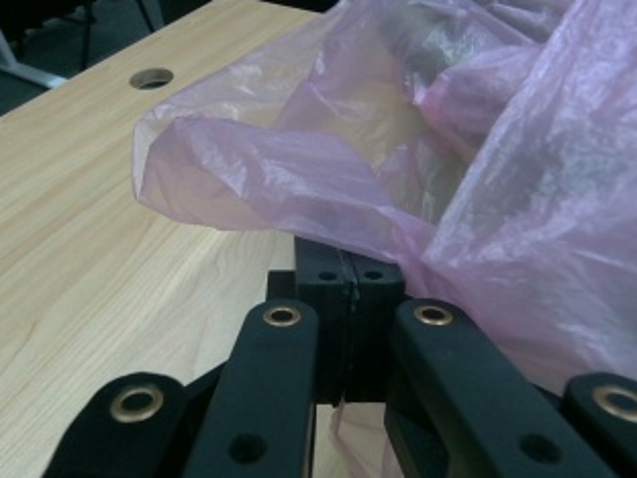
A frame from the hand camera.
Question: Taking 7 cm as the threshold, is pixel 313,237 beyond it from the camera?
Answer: yep

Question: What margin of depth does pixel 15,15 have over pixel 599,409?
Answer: 192.3 cm

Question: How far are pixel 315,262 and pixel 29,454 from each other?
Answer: 22.7 cm

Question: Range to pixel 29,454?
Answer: 22.3 cm

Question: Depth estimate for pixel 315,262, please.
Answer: 9.3 cm

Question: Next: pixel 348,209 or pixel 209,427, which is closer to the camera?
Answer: pixel 209,427

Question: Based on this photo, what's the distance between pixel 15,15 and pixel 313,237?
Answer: 257.4 cm

